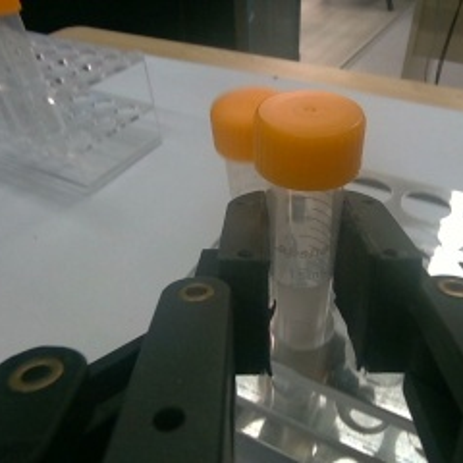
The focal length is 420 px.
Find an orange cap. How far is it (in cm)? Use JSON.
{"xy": [309, 126], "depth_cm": 7.1}
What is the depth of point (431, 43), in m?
1.380
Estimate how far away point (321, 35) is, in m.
2.650
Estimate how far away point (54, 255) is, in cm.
24.7
